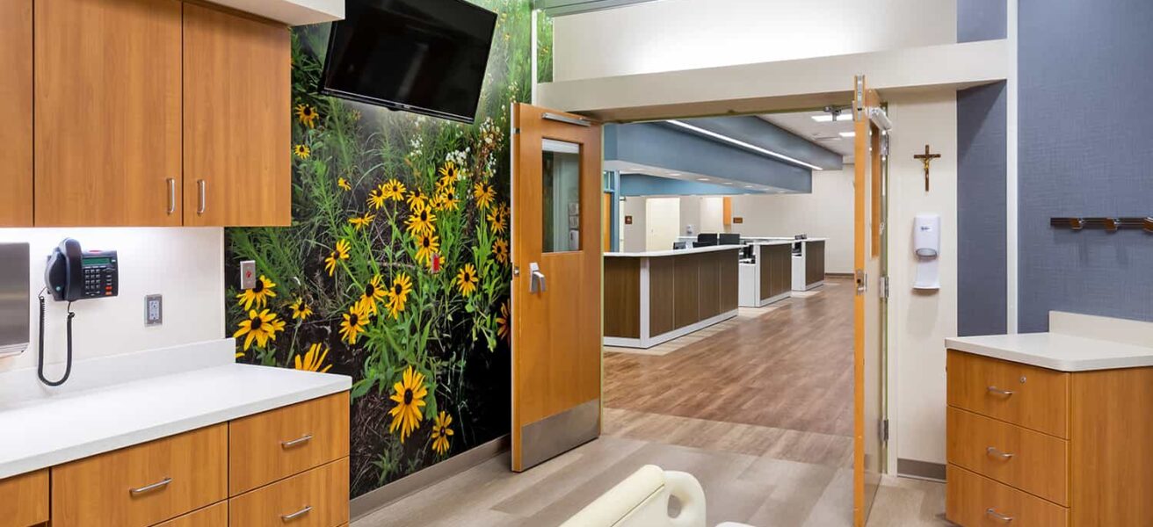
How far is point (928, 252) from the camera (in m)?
3.871
